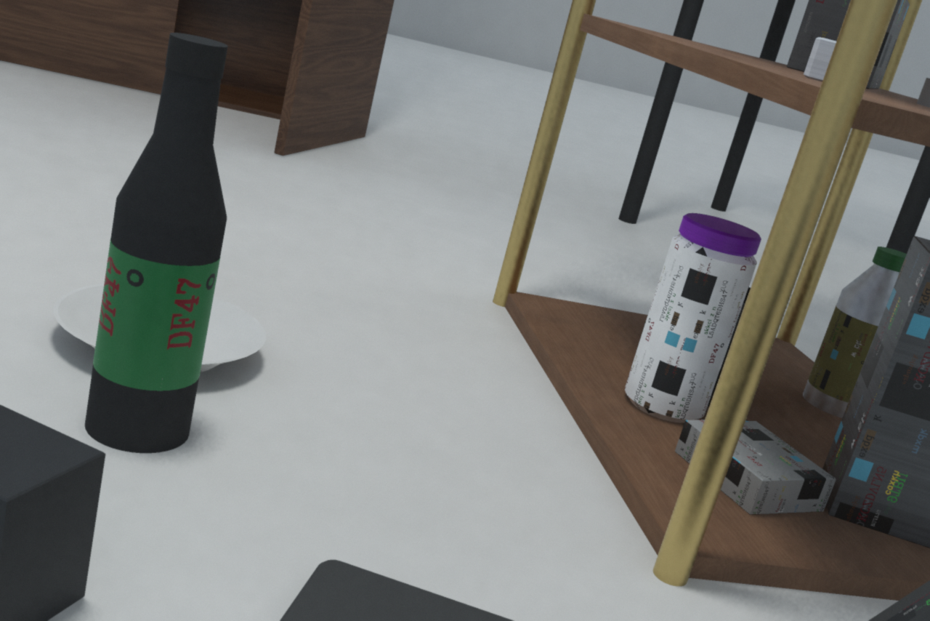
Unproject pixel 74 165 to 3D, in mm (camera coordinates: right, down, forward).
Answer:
(-423, -157, 1120)

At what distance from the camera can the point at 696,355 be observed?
0.771 m

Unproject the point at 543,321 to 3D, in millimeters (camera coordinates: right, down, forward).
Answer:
(73, 10, 955)

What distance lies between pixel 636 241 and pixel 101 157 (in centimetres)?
71.6

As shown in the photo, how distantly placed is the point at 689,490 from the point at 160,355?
0.305 m

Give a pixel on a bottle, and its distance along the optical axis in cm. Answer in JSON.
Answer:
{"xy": [162, 265], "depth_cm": 55.3}

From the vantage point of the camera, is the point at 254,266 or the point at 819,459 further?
the point at 254,266

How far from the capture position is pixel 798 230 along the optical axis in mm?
528

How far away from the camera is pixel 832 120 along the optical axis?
51.1cm

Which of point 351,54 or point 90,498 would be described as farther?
point 351,54

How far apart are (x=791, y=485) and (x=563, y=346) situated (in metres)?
0.270

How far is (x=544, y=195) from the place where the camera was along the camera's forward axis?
1.603 meters

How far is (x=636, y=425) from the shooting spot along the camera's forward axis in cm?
77.0

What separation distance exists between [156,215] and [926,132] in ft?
1.322

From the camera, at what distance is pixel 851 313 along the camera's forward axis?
0.884m

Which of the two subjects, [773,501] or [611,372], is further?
[611,372]

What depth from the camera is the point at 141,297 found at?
55.8 centimetres

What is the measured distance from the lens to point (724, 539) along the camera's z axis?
2.072ft
